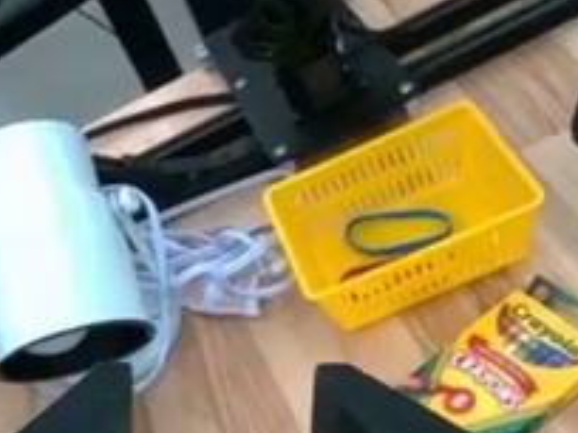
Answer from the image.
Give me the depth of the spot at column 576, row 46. Somewhere near 74.0 cm.
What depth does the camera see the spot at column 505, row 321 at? Maybe 57.6 cm.
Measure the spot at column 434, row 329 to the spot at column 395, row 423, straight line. 51.8 cm or so.
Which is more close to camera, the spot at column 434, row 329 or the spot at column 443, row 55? Pretty sure it's the spot at column 434, row 329.
